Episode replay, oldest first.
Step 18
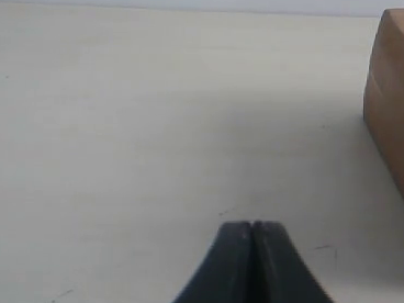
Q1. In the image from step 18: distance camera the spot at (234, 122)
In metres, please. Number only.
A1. 0.468

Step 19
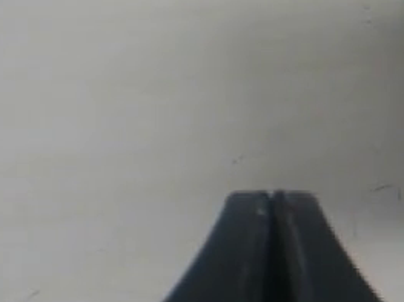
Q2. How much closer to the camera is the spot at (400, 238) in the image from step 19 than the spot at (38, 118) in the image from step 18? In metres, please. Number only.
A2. 0.146

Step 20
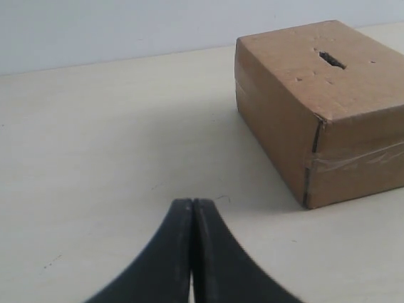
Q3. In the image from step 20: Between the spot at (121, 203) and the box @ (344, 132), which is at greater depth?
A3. spot at (121, 203)

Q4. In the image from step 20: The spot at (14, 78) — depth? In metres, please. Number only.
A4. 0.621

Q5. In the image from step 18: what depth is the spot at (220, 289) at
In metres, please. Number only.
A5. 0.088

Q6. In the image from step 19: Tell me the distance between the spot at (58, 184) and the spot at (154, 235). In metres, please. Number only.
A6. 0.063

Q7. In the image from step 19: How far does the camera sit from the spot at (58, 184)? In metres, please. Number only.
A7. 0.386

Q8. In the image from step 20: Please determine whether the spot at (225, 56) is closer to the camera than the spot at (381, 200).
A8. No

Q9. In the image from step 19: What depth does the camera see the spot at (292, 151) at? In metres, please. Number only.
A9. 0.379

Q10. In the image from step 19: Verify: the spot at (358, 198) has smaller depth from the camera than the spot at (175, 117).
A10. Yes

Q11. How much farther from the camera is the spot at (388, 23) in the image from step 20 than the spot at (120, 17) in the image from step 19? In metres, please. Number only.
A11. 0.193

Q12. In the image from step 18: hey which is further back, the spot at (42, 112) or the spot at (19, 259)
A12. spot at (42, 112)

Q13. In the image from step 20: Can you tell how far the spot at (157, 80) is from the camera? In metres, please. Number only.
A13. 0.573

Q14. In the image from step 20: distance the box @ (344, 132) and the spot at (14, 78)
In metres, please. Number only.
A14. 0.575

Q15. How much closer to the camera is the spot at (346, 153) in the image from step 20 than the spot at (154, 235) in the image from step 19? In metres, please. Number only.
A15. 0.057

